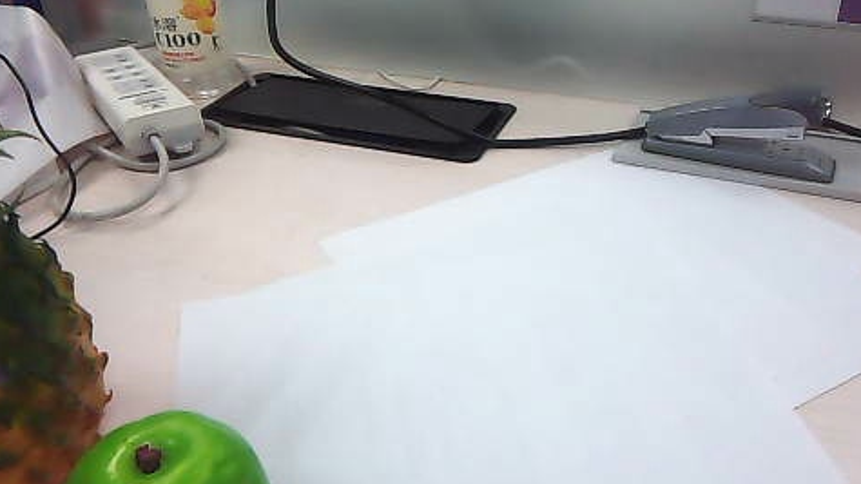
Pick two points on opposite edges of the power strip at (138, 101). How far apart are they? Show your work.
Real size ~ 6.3 cm
Edge pixels: (106, 124), (168, 80)
Apparent size = sqrt((168 - 106)**2 + (124 - 80)**2) = 76 px
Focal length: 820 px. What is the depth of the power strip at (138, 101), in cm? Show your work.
Distance from the camera = focal length * real size / apparent size = 820 * 6.3 / 76 = 68.0 cm
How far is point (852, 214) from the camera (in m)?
0.547
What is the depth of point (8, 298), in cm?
32.2
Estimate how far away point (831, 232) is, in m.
0.528
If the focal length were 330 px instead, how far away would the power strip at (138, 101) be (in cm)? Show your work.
Distance from the camera = focal length * real size / apparent size = 330 * 6.3 / 76 = 27.4 cm
